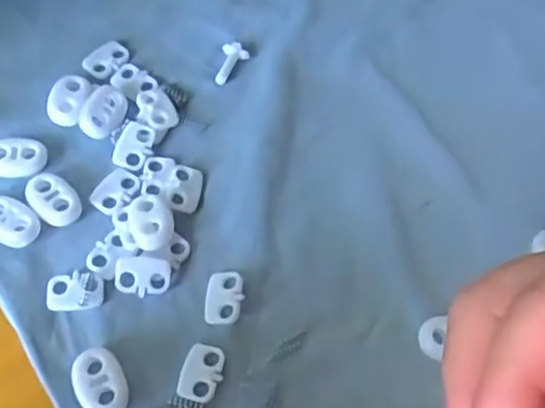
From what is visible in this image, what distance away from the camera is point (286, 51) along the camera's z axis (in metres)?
0.291

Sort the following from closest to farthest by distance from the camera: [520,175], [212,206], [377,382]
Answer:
[377,382] < [212,206] < [520,175]

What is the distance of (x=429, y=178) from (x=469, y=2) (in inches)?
4.30

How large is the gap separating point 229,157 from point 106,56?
0.230 feet

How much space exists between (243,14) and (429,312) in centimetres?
14.8

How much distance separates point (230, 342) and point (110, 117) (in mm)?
98

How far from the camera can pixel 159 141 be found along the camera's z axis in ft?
0.855

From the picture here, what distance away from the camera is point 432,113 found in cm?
28.8

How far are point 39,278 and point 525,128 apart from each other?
201 millimetres

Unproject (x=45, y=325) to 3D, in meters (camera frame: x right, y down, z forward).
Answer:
(-0.074, 0.040, 0.223)

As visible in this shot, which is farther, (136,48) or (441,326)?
(136,48)

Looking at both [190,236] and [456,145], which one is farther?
[456,145]

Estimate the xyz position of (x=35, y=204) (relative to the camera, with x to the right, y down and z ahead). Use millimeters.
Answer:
(-83, 0, 240)

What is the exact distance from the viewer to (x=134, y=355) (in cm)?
22.1

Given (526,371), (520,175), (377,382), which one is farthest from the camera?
(520,175)

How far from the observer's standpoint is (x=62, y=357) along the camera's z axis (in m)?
0.218

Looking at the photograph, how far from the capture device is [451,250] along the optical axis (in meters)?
0.251

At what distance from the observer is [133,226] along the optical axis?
238 mm

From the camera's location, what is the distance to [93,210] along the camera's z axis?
0.805ft

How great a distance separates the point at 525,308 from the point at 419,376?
0.078m

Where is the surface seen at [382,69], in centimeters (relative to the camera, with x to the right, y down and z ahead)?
(4.6, -5.7, 29.4)

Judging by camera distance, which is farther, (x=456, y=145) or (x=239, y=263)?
(x=456, y=145)

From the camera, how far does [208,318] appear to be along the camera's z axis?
22.9 cm
